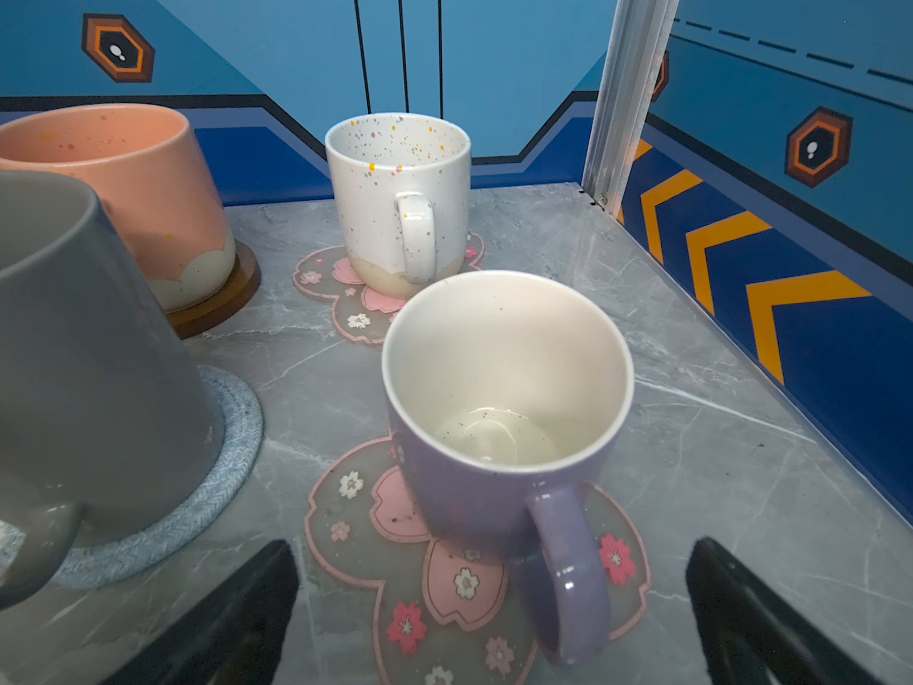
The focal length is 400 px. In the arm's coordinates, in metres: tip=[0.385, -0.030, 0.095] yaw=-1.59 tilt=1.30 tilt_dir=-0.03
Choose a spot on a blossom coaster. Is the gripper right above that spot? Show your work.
Blossom coaster: pixel (454, 637)
Where the gripper would land: (475, 652)
Error right in the image ~ -0.008 m
Error up in the image ~ 0.005 m
Image right, in the arm's axes = (cos(yaw), sin(yaw)) = (cos(-1.59), sin(-1.59)) = (-0.019, -1.000)
Image up, in the arm's axes = (-sin(yaw), cos(yaw)) = (1.000, -0.019)
Move = error right * image right + error up * image up = -0.008 * (-0.019, -1.000) + 0.005 * (1.000, -0.019) = (0.005, 0.008) m
New position = tip + move = (0.385, -0.030) + (0.005, 0.008) = (0.390, -0.022) m
Distance to move = sqrt(0.005**2 + 0.008**2) = 0.009 m
Lined up (within 0.02 m)? 0.009 < 0.02, so yes
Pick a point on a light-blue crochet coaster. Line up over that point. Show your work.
Light-blue crochet coaster: pixel (98, 566)
Where the gripper would land: (475, 652)
Error right in the image ~ -0.152 m
Error up in the image ~ 0.026 m
Image right, in the arm's axes = (cos(yaw), sin(yaw)) = (cos(-1.59), sin(-1.59)) = (-0.019, -1.000)
Image up, in the arm's axes = (-sin(yaw), cos(yaw)) = (1.000, -0.019)
Move = error right * image right + error up * image up = -0.152 * (-0.019, -1.000) + 0.026 * (1.000, -0.019) = (0.029, 0.152) m
New position = tip + move = (0.385, -0.030) + (0.029, 0.152) = (0.414, 0.122) m
Distance to move = sqrt(0.029**2 + 0.152**2) = 0.155 m
Already lined up (within 0.02 m)? 0.155 >= 0.02, so no
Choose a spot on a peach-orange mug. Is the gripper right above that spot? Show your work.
Peach-orange mug: pixel (86, 138)
Where the gripper would land: (475, 652)
Error right in the image ~ -0.243 m
Error up in the image ~ 0.221 m
Image right, in the arm's axes = (cos(yaw), sin(yaw)) = (cos(-1.59), sin(-1.59)) = (-0.019, -1.000)
Image up, in the arm's axes = (-sin(yaw), cos(yaw)) = (1.000, -0.019)
Move = error right * image right + error up * image up = -0.243 * (-0.019, -1.000) + 0.221 * (1.000, -0.019) = (0.226, 0.239) m
New position = tip + move = (0.385, -0.030) + (0.226, 0.239) = (0.611, 0.209) m
Distance to move = sqrt(0.226**2 + 0.239**2) = 0.329 m
Lined up (within 0.02 m)? 0.329 >= 0.02, so no
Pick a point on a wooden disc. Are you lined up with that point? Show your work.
Wooden disc: pixel (197, 318)
Where the gripper would land: (475, 652)
Error right in the image ~ -0.180 m
Error up in the image ~ 0.161 m
Image right, in the arm's axes = (cos(yaw), sin(yaw)) = (cos(-1.59), sin(-1.59)) = (-0.019, -1.000)
Image up, in the arm's axes = (-sin(yaw), cos(yaw)) = (1.000, -0.019)
Move = error right * image right + error up * image up = -0.180 * (-0.019, -1.000) + 0.161 * (1.000, -0.019) = (0.164, 0.177) m
New position = tip + move = (0.385, -0.030) + (0.164, 0.177) = (0.549, 0.147) m
Distance to move = sqrt(0.164**2 + 0.177**2) = 0.241 m
Lined up (within 0.02 m)? 0.241 >= 0.02, so no
